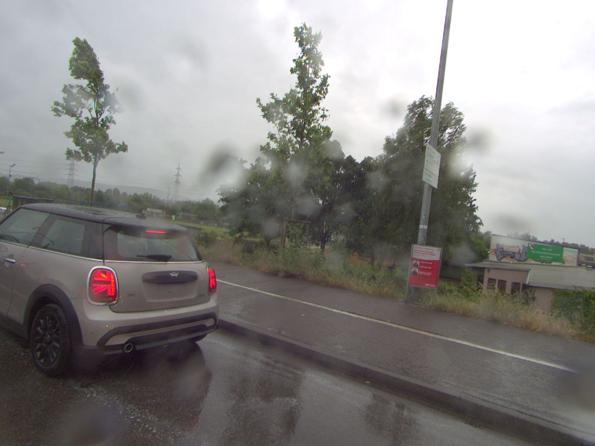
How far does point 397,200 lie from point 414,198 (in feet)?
5.22

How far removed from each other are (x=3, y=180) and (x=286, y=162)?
17131 millimetres

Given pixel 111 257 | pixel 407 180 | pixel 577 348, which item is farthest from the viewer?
pixel 407 180

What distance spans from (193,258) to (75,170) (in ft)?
70.4

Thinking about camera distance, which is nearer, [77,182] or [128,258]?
[128,258]

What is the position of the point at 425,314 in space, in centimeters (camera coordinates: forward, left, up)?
(707, -253, -173)

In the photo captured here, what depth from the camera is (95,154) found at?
17.4 m

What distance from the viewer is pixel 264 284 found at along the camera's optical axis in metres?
8.30

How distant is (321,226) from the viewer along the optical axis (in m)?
42.4

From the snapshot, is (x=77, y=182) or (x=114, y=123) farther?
(x=77, y=182)

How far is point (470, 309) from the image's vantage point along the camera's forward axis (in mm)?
7374

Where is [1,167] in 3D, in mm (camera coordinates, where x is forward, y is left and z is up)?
(19953, 15417, 2781)

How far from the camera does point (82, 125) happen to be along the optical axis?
56.5 feet

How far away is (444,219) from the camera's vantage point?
33.4 meters

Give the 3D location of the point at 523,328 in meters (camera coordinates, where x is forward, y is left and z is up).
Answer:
(6.66, -4.25, -1.90)

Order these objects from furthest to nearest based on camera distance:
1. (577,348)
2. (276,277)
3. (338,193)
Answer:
(338,193) > (276,277) > (577,348)

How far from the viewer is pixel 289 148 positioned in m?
10.1

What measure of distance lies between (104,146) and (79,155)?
1690 mm

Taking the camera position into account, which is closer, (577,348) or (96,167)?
(577,348)

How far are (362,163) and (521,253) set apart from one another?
26998 millimetres

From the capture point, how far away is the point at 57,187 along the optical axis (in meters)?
21.5

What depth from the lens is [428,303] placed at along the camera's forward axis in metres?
7.53

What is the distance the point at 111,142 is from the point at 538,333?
704 inches
